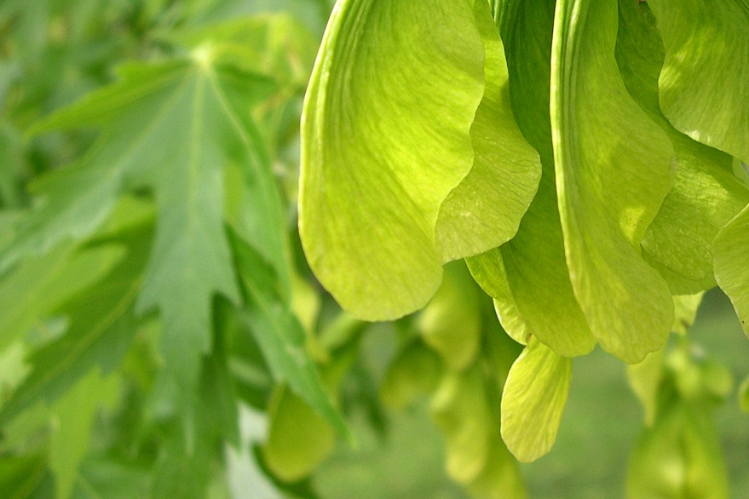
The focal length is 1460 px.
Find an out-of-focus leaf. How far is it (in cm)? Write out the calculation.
Pixel: (186, 182)
Edges: (152, 64), (192, 381)
Apparent size = sqrt((192 - 152)^2 + (381 - 64)^2) = 320 px
Real size ≈ 5.6 cm
Distance from the camera = focal length * real size / apparent size = 1460 * 5.6 / 320 = 25.5 cm
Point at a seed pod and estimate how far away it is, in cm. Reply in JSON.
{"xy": [602, 111], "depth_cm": 13.4}
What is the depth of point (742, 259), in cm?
13.3
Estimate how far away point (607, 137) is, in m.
0.13
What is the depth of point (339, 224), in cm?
12.9
